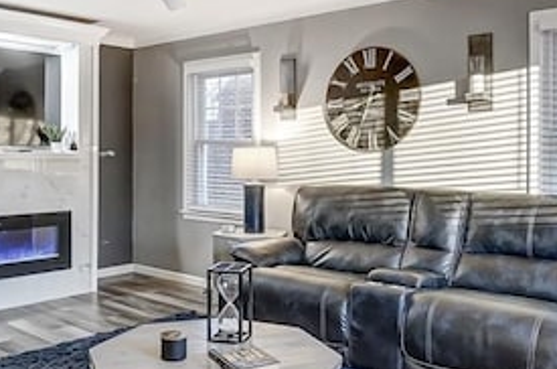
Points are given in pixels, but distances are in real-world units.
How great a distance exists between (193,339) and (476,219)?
2059 millimetres

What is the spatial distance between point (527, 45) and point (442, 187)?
109 centimetres

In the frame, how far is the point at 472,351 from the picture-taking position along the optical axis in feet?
10.5

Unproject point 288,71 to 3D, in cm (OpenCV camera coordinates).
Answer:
(7, -94, 513)

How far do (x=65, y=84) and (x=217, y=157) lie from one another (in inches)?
60.8

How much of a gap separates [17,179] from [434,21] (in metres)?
3.50

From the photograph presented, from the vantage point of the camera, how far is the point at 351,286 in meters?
3.68

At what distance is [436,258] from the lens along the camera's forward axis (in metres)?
3.95

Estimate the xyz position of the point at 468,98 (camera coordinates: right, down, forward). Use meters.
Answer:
(1.27, -0.59, 4.25)

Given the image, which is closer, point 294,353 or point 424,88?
point 294,353

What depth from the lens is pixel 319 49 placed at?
16.4 feet

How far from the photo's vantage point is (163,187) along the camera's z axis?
20.3 ft

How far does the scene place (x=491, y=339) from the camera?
3131 mm

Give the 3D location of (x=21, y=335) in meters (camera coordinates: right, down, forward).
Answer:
(-1.78, 1.04, 4.23)

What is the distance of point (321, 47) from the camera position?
197 inches

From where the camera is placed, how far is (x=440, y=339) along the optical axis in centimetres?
330

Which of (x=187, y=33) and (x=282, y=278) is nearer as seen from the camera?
(x=282, y=278)

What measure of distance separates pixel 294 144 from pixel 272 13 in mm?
1119

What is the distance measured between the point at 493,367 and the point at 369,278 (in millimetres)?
841

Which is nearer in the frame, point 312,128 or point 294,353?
point 294,353

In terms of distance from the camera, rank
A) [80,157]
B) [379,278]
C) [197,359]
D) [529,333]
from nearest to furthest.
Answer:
[197,359] → [529,333] → [379,278] → [80,157]

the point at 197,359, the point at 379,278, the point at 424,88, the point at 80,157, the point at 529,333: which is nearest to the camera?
the point at 197,359

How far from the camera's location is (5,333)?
4271mm
